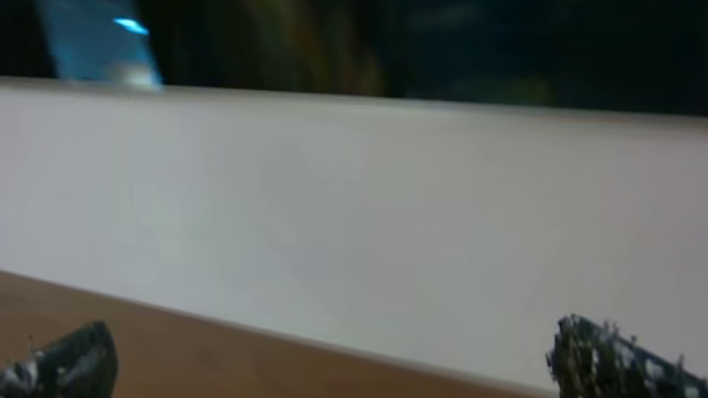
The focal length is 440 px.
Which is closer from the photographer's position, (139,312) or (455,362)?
(455,362)

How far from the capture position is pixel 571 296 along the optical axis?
1.882 ft

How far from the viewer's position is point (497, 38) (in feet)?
2.054

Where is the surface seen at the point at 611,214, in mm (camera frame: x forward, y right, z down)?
(556, 316, 20)

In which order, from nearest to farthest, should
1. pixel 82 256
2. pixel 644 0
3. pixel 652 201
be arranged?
1. pixel 652 201
2. pixel 644 0
3. pixel 82 256

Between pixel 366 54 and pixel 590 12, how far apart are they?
301 mm

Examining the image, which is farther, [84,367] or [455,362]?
[455,362]

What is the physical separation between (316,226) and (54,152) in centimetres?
51.3

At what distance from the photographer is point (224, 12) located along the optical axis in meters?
0.707

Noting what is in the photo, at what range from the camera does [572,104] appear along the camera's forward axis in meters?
0.611

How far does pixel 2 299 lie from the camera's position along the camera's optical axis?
0.695m

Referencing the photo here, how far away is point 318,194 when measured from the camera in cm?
63.9

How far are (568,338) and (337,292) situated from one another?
1.861 ft

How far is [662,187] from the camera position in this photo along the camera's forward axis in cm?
54.2

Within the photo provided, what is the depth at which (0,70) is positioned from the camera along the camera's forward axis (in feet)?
2.727

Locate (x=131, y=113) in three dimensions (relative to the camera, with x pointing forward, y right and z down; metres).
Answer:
(0.708, -0.373, -0.143)

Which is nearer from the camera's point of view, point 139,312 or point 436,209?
point 436,209

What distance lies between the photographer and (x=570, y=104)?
2.006ft

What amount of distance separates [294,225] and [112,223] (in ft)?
1.119

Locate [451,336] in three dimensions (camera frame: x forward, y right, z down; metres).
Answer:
(0.611, 0.135, 0.192)

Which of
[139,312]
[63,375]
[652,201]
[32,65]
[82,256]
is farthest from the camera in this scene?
[32,65]

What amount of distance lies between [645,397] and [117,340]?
682 mm

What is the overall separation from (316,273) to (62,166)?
509 millimetres
